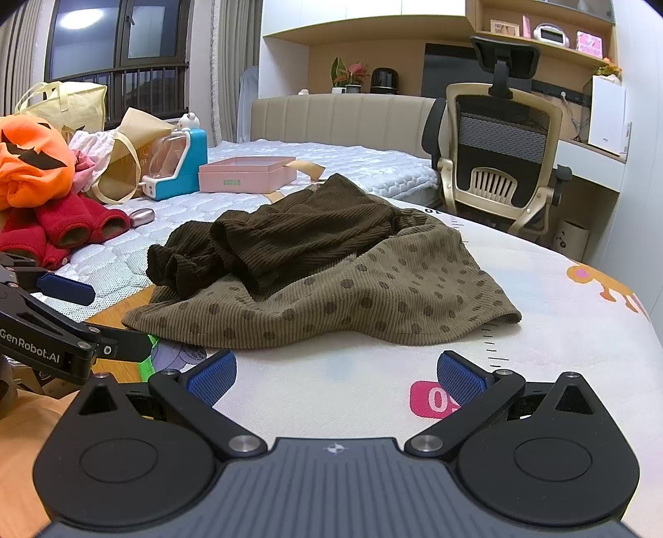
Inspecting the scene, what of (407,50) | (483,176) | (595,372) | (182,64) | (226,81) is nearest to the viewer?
(595,372)

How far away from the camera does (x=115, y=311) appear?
0.28 meters

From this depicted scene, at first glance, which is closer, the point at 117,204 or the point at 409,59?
the point at 117,204

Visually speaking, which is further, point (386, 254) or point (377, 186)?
point (377, 186)

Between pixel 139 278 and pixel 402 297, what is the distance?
324 mm

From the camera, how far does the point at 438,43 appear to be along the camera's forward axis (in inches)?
57.90

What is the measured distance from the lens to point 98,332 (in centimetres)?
12.4

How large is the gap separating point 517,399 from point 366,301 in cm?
17.8

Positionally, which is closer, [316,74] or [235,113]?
[316,74]

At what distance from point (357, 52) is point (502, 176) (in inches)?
62.45

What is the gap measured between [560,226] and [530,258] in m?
1.55

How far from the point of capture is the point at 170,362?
0.22 metres

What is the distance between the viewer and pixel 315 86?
212.9 centimetres

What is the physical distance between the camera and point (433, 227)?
0.38 meters

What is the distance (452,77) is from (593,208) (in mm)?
1160

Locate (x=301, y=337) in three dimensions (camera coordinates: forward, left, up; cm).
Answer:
(24.9, 2.9, -4.6)

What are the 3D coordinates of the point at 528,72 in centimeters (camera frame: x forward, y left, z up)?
(73.3, -66.8, 73.0)

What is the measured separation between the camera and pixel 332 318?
0.811 ft

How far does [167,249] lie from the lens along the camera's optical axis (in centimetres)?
26.5

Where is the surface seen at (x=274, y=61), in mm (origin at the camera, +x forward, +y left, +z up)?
(1885, 471, 1681)

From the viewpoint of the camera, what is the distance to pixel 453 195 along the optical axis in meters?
1.13

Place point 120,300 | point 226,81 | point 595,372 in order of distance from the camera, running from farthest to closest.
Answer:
point 226,81, point 120,300, point 595,372

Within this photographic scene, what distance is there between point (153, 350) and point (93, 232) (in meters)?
0.36
